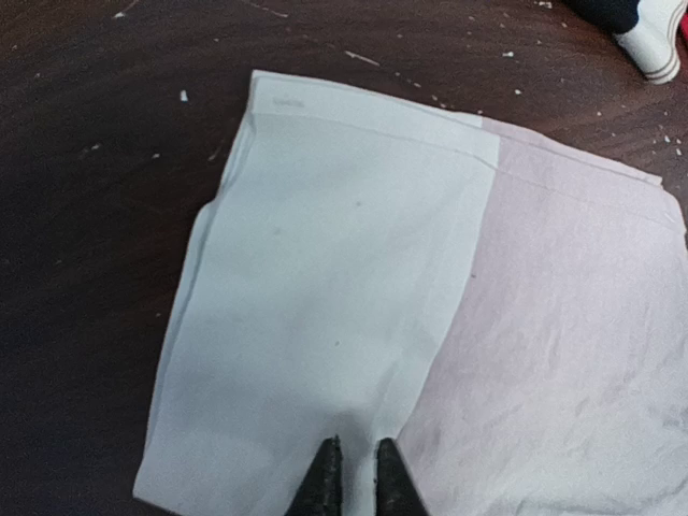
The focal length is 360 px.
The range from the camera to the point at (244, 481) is 9.5 cm.
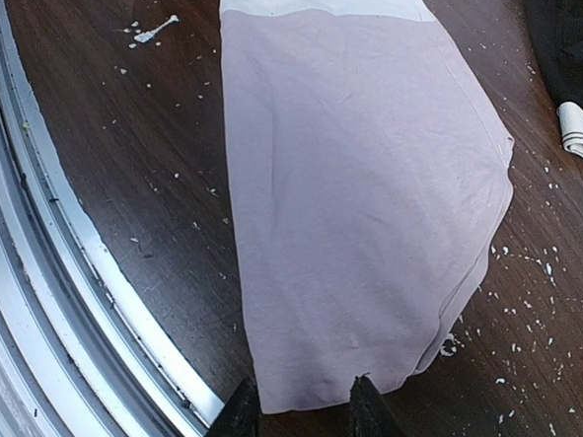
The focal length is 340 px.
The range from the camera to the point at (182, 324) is 14.3 cm.
